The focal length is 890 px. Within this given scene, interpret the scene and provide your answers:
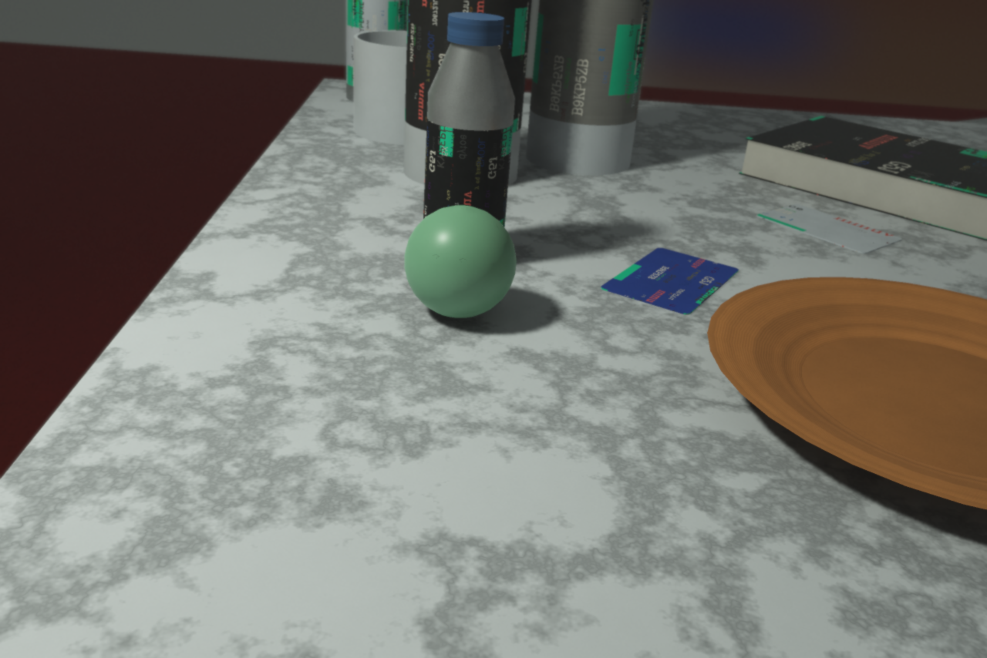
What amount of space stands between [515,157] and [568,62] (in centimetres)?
8.5

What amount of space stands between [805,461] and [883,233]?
328 mm

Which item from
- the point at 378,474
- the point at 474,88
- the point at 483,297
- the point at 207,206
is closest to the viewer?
the point at 378,474

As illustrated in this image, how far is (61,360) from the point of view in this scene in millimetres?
1847

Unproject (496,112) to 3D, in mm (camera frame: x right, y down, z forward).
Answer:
(1, -117, 478)

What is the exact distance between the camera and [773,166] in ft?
2.371

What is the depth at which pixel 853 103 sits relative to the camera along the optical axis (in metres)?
5.033

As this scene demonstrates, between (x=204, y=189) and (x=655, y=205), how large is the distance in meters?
2.509

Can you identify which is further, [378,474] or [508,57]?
[508,57]

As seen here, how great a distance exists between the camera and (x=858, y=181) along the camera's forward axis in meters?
0.681

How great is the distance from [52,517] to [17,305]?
2006 mm

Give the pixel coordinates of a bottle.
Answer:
(469,120)

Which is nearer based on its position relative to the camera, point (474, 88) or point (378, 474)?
point (378, 474)

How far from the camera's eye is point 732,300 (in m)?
0.455

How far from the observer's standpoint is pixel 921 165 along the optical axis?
0.690 meters

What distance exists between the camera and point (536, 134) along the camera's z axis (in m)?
0.716

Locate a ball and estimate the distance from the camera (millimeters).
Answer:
(459,261), 422 millimeters

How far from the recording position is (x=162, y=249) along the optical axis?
2418 millimetres

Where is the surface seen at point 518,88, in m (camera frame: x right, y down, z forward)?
(0.018, -0.173, 0.639)
